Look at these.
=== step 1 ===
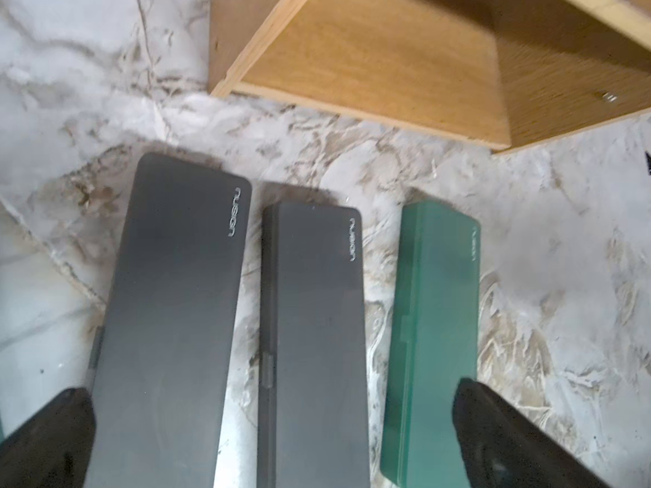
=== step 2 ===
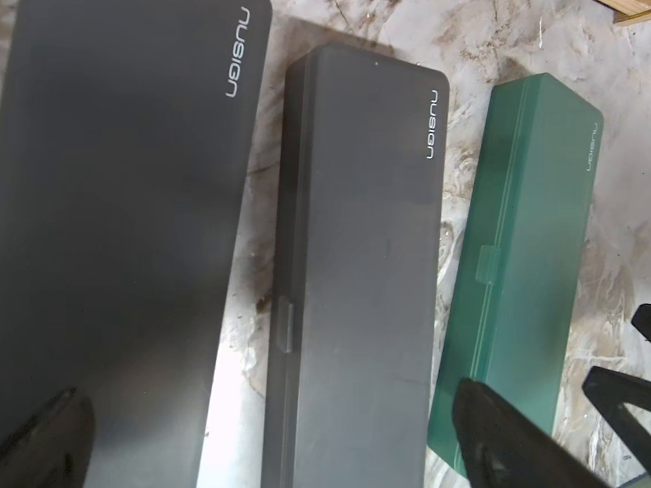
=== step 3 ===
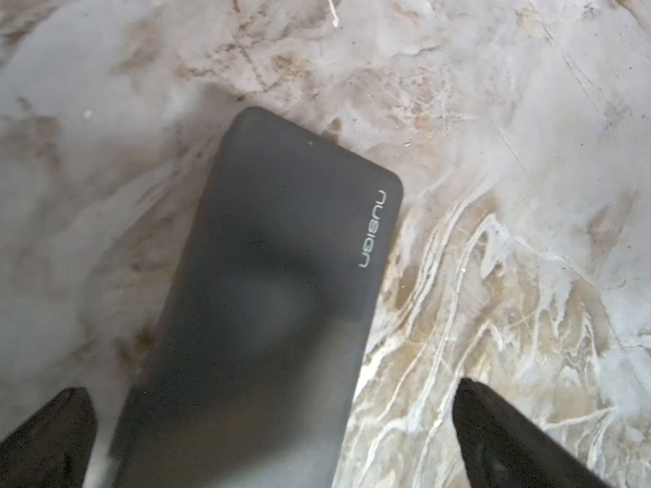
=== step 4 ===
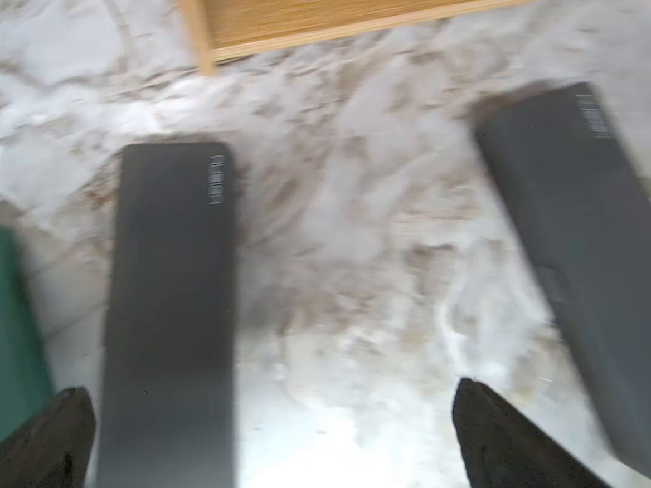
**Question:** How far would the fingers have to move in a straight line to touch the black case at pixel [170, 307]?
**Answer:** 11.7 cm.

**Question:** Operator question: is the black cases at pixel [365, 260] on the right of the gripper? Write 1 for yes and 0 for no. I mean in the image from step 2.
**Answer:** 1

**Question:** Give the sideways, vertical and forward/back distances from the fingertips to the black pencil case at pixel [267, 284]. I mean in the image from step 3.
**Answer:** 0.2 cm left, 1.0 cm up and 3.1 cm forward.

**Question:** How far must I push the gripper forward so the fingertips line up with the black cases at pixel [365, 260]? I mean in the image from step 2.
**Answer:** Estimated 5.6 cm.

